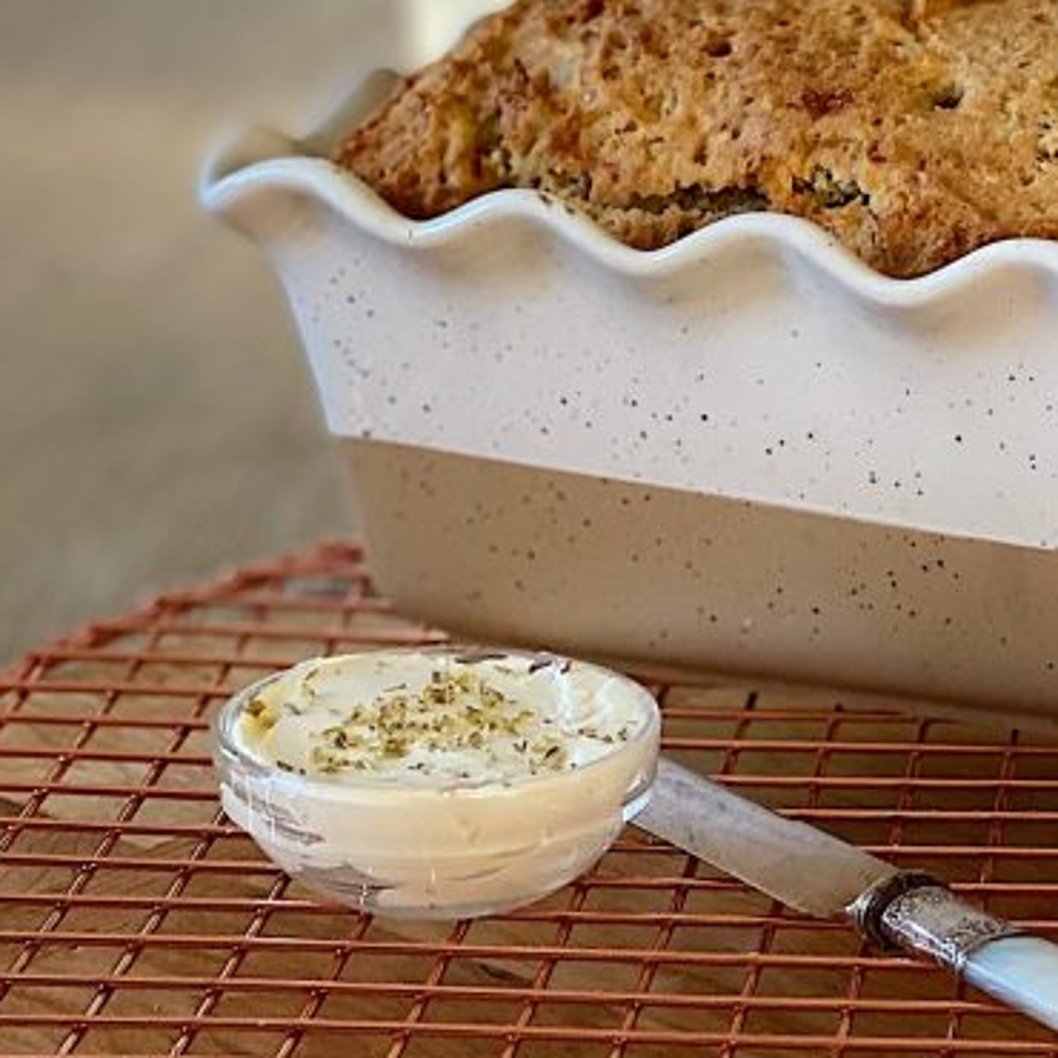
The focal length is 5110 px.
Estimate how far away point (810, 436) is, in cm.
78.1
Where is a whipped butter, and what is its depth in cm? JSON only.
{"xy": [436, 776], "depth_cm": 71.8}
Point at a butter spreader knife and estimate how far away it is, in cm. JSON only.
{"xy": [916, 919], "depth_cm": 70.3}
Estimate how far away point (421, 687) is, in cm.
74.7
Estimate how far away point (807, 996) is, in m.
0.743
